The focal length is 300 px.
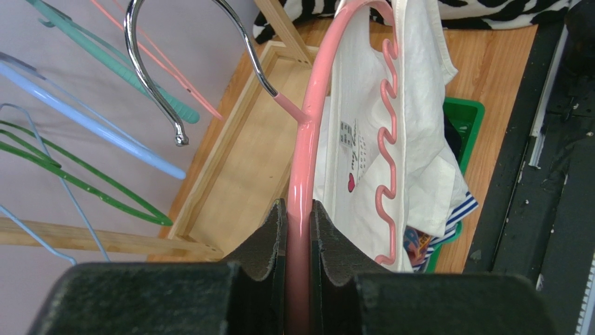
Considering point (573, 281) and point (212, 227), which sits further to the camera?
point (212, 227)

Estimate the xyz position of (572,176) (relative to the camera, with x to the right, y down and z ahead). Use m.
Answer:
(0.443, 0.010, 0.488)

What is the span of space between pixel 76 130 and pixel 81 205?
0.159m

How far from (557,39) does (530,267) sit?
17.04 inches

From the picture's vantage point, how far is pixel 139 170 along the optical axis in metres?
0.721

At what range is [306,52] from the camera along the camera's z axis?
2.369 feet

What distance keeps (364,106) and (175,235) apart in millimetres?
660

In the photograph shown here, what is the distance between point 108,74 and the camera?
60.7 cm

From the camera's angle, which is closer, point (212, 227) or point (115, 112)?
point (115, 112)

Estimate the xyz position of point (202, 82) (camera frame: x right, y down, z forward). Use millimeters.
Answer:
(-265, -235, 806)

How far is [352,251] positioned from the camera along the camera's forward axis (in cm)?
8.6

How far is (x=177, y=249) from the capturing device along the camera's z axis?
1.930ft

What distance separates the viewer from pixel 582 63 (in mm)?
503

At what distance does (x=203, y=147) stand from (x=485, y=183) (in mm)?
687

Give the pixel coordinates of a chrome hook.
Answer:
(145, 77)

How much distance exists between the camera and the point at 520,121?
55.9 cm

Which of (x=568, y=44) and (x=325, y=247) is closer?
(x=325, y=247)

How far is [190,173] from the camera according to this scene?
2.747 feet
